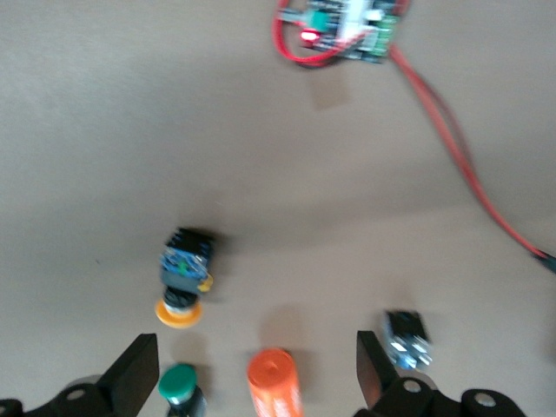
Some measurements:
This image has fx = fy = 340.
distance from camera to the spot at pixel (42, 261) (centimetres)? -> 31.4
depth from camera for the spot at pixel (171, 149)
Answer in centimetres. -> 24.7
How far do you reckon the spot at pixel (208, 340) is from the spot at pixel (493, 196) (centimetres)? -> 28.3
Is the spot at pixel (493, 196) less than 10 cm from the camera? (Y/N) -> N.
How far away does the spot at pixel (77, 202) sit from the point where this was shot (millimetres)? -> 278
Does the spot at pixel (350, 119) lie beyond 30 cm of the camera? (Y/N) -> N.
